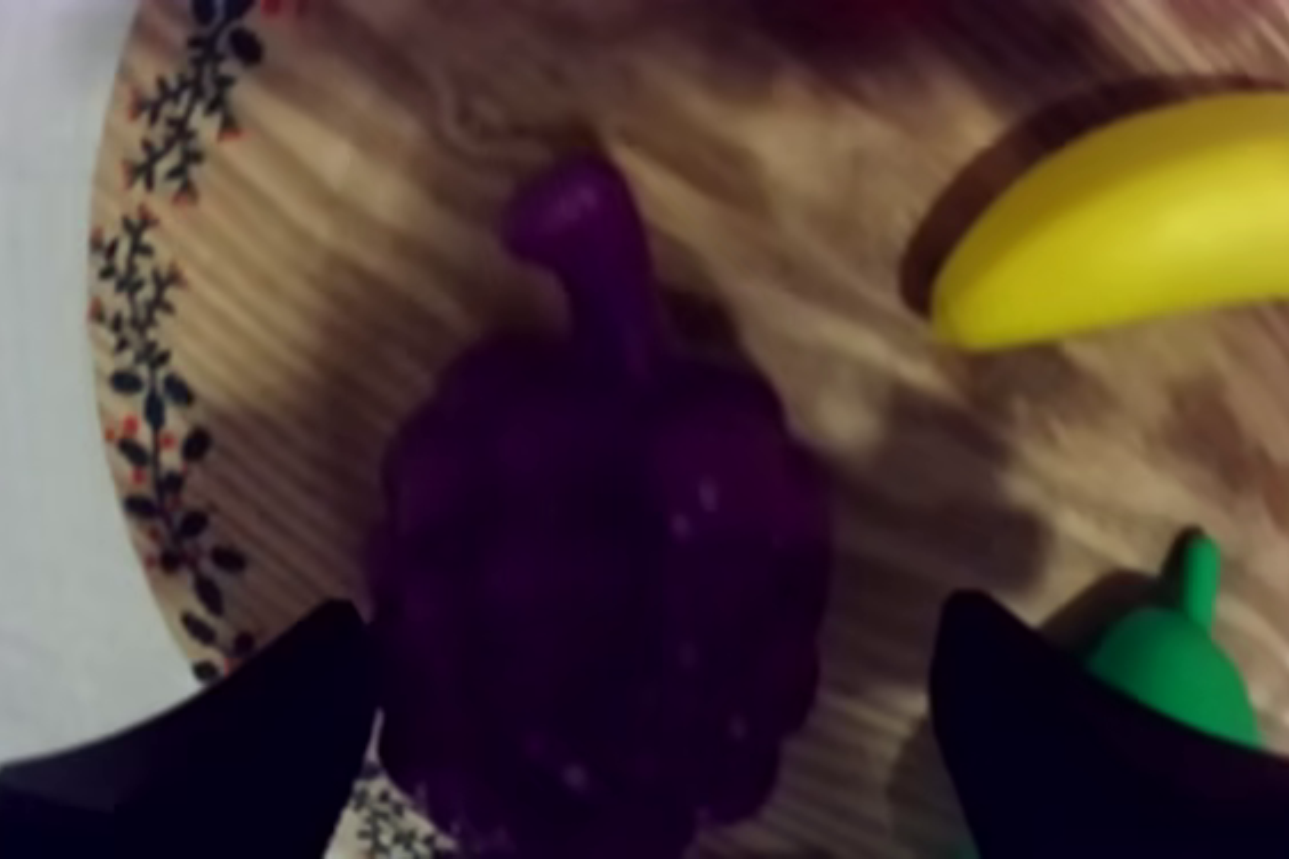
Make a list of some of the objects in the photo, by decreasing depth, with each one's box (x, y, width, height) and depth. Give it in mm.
- green toy pepper: [1086, 532, 176, 217]; 132 mm
- purple toy grapes: [366, 158, 464, 701]; 98 mm

